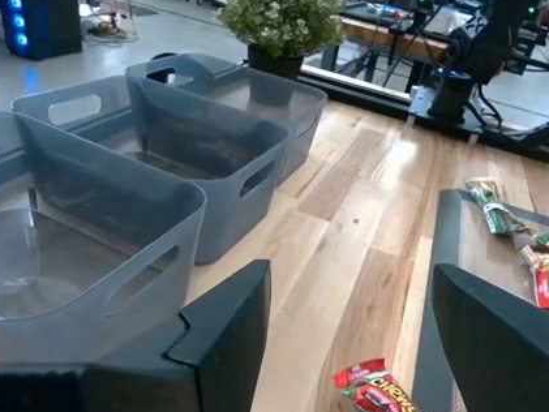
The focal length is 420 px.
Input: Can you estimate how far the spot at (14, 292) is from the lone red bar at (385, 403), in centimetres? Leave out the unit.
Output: 25.0
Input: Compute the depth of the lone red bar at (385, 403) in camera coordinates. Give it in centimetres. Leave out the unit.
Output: 22.4
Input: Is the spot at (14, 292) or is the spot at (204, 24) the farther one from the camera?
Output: spot at (204, 24)
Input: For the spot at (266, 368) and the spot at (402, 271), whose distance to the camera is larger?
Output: spot at (402, 271)
